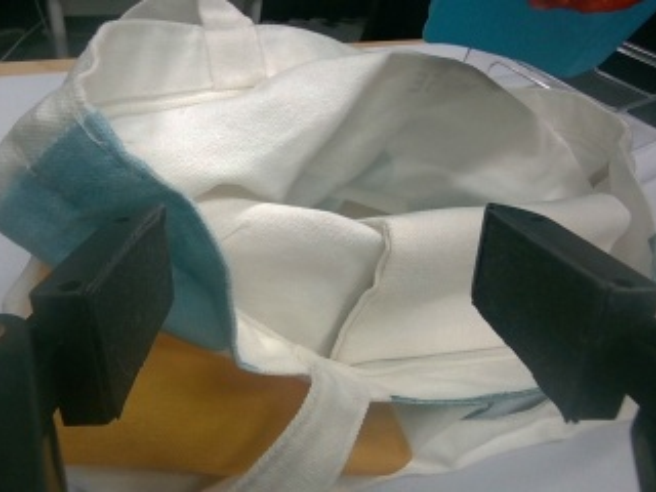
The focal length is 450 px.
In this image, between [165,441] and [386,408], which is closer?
[165,441]

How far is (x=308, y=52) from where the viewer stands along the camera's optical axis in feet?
0.630

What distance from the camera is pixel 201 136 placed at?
0.150 meters

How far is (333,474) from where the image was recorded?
5.01 inches

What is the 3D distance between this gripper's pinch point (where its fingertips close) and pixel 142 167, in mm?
42

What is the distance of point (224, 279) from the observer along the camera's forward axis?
12.3 centimetres

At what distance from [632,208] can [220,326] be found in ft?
0.783

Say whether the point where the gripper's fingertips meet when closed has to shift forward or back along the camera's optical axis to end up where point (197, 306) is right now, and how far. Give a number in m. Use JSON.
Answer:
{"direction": "forward", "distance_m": 0.031}

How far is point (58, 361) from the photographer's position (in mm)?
67

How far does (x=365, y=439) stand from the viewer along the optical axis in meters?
0.172

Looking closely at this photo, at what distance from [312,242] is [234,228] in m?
0.027

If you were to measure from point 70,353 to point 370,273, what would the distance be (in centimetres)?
11.2

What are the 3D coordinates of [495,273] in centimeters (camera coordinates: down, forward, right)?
(0.6, 10.0, 3.6)

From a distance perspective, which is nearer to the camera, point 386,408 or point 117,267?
point 117,267

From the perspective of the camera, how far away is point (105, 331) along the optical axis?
68mm

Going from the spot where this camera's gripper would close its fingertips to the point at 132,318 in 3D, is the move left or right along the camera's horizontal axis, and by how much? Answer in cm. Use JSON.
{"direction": "left", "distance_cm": 3.3}

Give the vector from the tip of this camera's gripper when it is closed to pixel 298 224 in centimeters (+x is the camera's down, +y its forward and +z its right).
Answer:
(-0.3, 4.5, -0.7)

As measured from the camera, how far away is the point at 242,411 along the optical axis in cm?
15.9

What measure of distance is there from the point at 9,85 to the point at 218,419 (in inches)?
13.97

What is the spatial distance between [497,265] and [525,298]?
0.43 inches

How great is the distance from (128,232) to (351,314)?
10.4cm

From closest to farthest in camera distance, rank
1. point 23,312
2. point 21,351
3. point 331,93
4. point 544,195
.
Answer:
1. point 21,351
2. point 23,312
3. point 331,93
4. point 544,195

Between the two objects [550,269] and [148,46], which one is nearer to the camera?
[550,269]

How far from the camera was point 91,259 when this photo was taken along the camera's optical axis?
0.240 ft

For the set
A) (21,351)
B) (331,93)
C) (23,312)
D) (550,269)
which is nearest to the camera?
(21,351)

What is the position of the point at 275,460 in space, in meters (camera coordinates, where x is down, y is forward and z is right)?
(0.058, 0.118, -0.014)

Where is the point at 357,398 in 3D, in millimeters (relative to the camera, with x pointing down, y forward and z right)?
(48, 141, 9)
